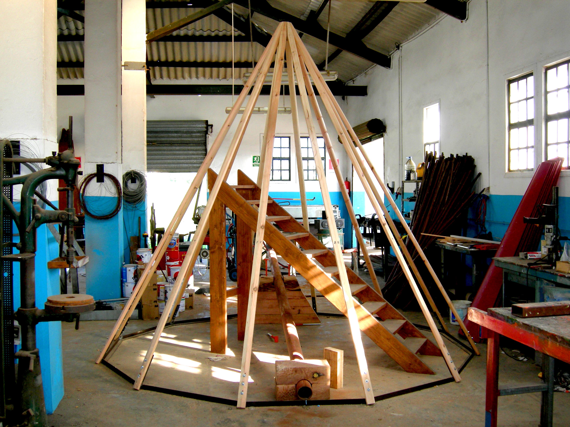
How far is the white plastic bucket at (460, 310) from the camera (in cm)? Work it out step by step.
Edges: (458, 299), (458, 324)
Physical span ≈ 29.4 cm
Span in the image = 324 − 299 = 25 px
Focal length ≈ 450 px
Depth = focal length × physical span ÷ span in the image = 450 × 29.4 ÷ 25 = 529.2 cm
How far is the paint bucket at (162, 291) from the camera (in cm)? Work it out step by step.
Edges: (162, 281), (162, 300)
Physical span ≈ 24.7 cm
Span in the image = 300 − 281 = 19 px
Depth = focal length × physical span ÷ span in the image = 450 × 24.7 ÷ 19 = 585.0 cm
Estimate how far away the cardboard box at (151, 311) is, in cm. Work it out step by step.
Edges: (141, 311), (159, 311)
Physical span ≈ 22.2 cm
Span in the image = 159 − 141 = 18 px
Depth = focal length × physical span ÷ span in the image = 450 × 22.2 ÷ 18 = 555.0 cm
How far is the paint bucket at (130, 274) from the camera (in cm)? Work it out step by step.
Edges: (129, 264), (129, 282)
Physical span ≈ 26.3 cm
Span in the image = 282 − 264 = 18 px
Depth = focal length × physical span ÷ span in the image = 450 × 26.3 ÷ 18 = 657.5 cm
